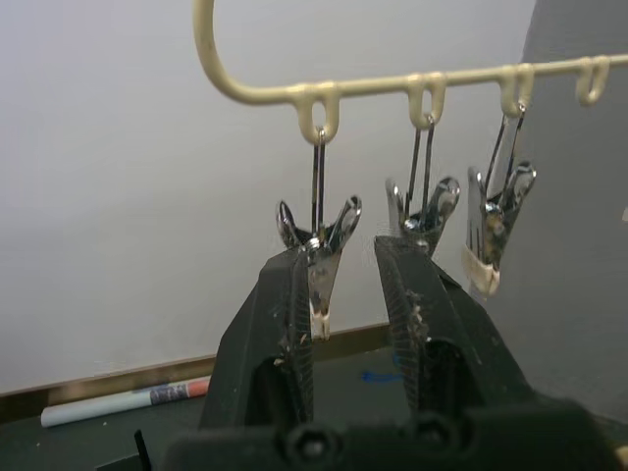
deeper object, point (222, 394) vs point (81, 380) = point (81, 380)
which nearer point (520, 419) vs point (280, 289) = point (520, 419)
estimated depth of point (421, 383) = 6.7 centimetres
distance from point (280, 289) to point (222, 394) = 2.4 centimetres
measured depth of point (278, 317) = 7.3 centimetres
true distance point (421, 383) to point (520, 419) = 2.0 centimetres
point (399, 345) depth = 7.5 centimetres
